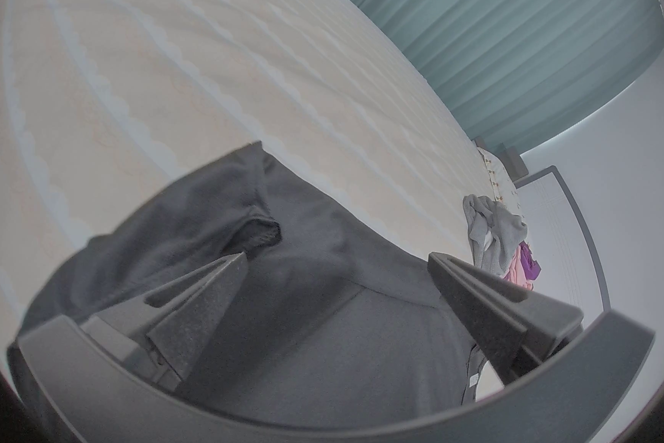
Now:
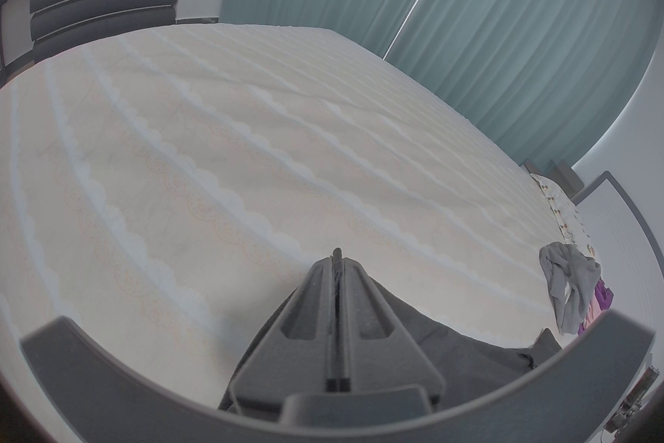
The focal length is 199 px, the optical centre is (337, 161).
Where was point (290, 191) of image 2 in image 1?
[206, 40]
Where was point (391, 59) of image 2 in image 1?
[365, 9]
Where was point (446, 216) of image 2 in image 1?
[358, 112]
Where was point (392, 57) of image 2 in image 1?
[367, 8]
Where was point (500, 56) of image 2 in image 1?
[473, 32]
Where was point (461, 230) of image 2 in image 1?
[371, 129]
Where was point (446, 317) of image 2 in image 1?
[327, 179]
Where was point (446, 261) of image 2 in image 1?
[343, 139]
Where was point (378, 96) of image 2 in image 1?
[329, 20]
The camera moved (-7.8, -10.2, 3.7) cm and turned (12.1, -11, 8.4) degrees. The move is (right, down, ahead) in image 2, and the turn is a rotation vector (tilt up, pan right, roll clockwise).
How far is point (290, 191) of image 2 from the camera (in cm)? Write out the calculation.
Match in image 1: (206, 40)
Lens distortion: too large to triangulate
Depth ~ 18.8 cm
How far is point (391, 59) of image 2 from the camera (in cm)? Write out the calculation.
Match in image 1: (365, 9)
Lens distortion: too large to triangulate
Depth ~ 123.3 cm
